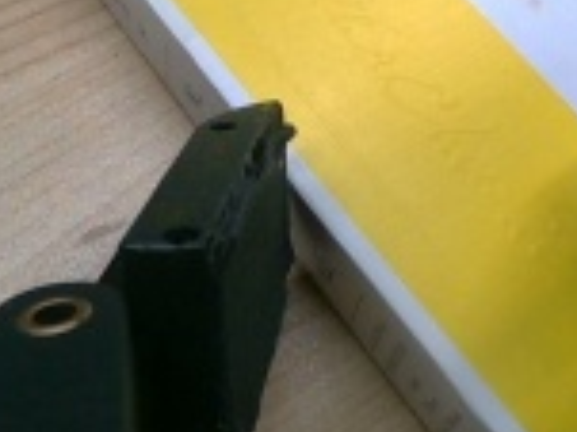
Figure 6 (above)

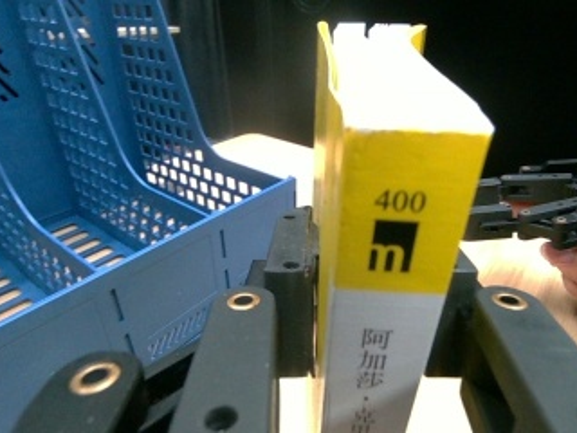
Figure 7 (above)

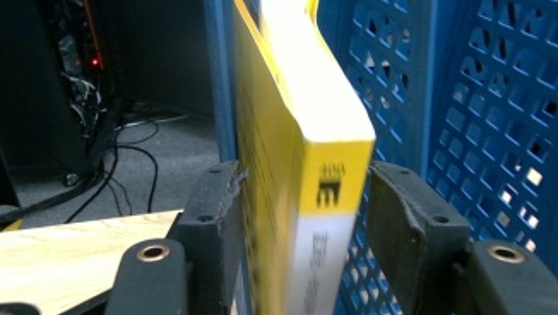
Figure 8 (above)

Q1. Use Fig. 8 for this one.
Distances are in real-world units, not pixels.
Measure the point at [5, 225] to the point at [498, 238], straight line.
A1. Best guess: 143.4cm.

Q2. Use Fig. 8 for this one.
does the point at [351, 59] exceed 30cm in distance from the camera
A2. nope

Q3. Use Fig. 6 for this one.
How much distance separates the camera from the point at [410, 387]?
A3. 10.7cm from the camera.

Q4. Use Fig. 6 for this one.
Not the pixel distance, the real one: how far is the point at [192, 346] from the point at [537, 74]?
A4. Looks like 6.4cm.

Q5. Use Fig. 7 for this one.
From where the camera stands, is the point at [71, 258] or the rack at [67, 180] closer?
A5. The point at [71, 258] is closest.

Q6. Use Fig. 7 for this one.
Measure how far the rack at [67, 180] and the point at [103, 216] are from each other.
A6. My estimate is 6.1cm.

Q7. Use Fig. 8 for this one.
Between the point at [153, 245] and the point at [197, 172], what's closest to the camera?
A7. The point at [153, 245] is closest.

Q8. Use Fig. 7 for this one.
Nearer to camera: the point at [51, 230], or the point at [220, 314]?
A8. The point at [220, 314], I think.

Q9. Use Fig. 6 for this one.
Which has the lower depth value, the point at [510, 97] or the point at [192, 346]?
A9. The point at [192, 346] is nearer the lens.

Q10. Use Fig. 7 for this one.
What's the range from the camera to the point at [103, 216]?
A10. Close to 41.2cm.

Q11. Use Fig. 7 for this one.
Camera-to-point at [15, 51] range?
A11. 36.6cm.

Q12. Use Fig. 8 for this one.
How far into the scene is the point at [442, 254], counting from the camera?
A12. Looks like 7.5cm.

